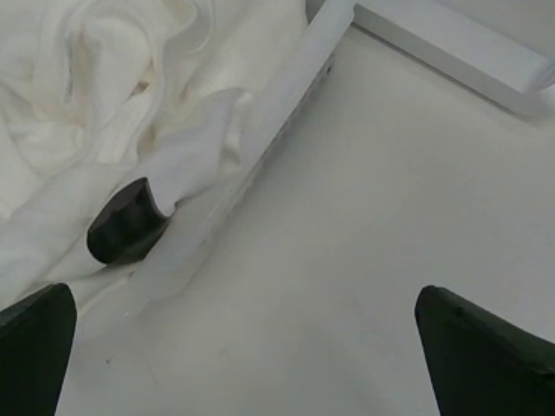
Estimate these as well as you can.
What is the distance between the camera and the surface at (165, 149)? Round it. approx. 9 in
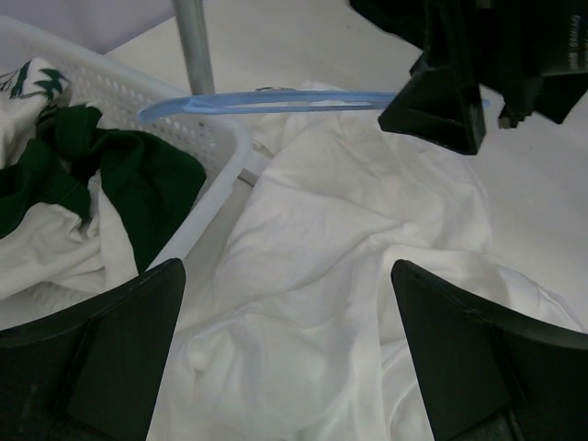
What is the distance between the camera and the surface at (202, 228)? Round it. approx. 11 in
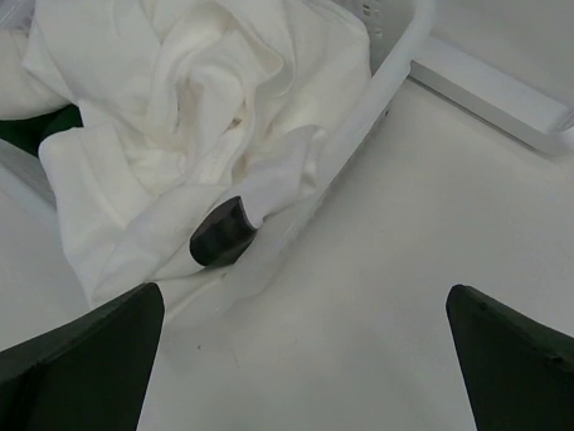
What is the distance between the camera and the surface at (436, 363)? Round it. approx. 12 in
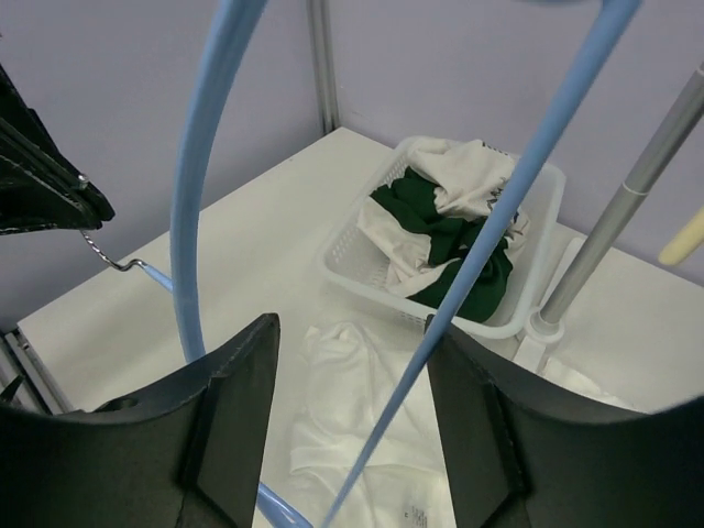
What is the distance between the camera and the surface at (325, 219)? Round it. approx. 30 in
